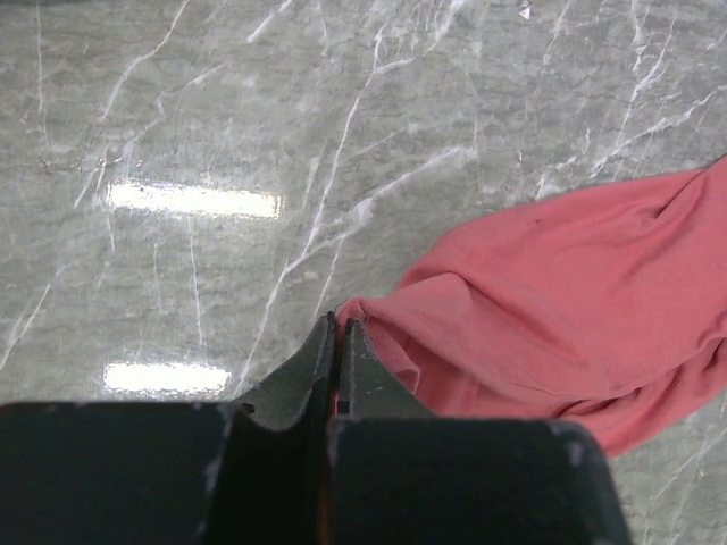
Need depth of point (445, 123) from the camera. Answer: 30.8 cm
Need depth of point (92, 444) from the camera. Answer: 3.2 cm
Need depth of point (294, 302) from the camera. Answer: 29.3 cm
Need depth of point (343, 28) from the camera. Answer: 29.4 cm
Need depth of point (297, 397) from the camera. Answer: 8.2 cm
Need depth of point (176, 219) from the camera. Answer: 27.9 cm
